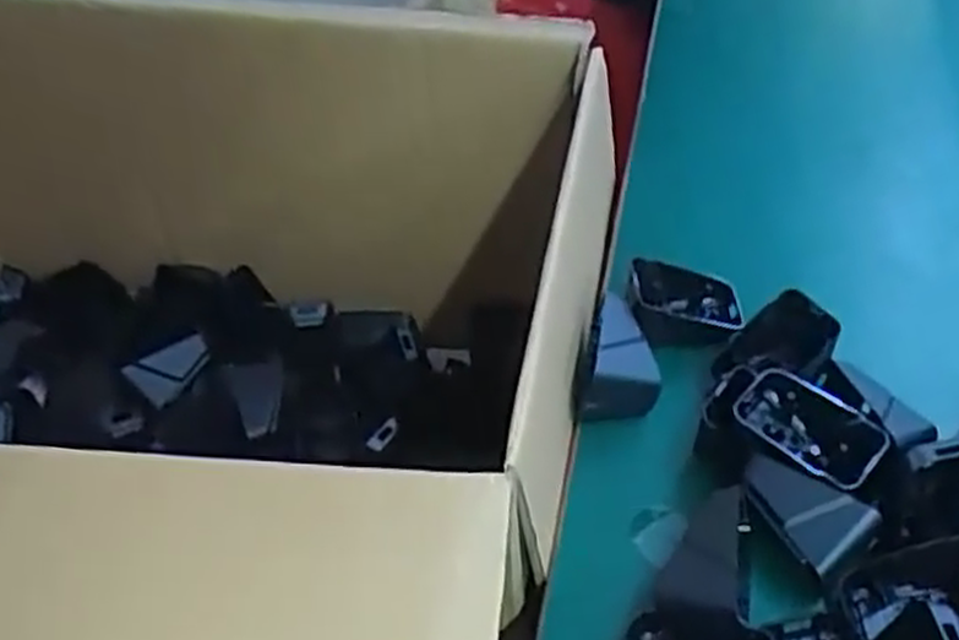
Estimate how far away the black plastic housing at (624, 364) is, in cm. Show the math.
Opposite edges: (616, 293), (615, 419)
Actual size ~ 6.8 cm
Size in the image = sqrt((616 - 615)**2 + (419 - 293)**2) = 126 px
Focal length ~ 960 px
Depth = focal length * actual size / size in the image = 960 * 6.8 / 126 = 51.8 cm
